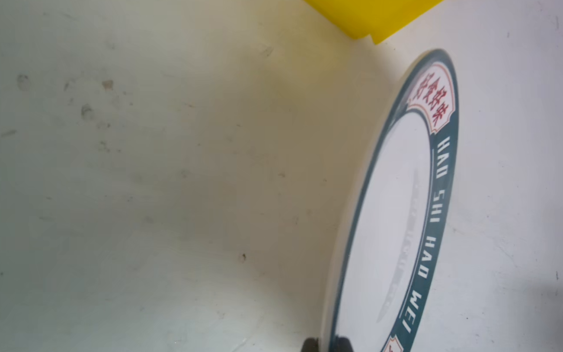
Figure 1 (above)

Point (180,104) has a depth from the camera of 15.5 cm.
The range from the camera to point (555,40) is 35.6 cm.
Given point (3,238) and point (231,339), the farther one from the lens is point (231,339).
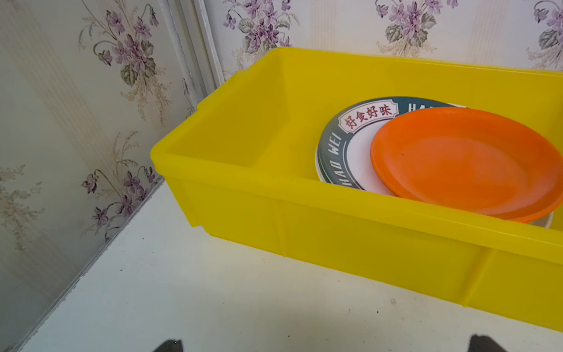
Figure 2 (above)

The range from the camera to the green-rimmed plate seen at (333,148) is 26.9 cm.
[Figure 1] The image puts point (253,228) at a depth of 16.1 cm.
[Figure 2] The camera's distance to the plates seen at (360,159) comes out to 26.7 cm.
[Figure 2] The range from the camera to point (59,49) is 33.1 cm.
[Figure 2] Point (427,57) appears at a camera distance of 41.9 cm.
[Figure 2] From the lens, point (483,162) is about 23.3 cm away.
